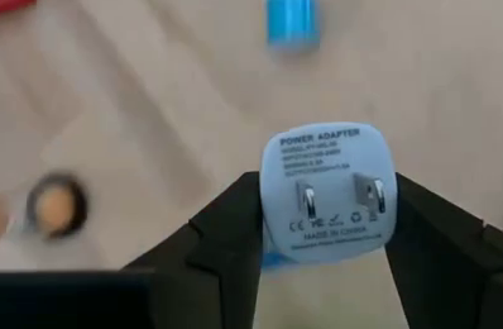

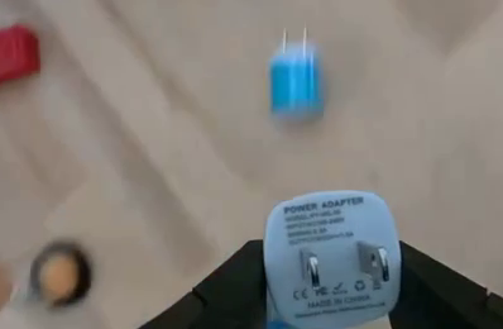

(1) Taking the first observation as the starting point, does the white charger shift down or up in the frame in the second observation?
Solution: down
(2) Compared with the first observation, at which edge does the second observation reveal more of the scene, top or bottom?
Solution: top
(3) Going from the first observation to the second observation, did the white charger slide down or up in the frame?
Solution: down
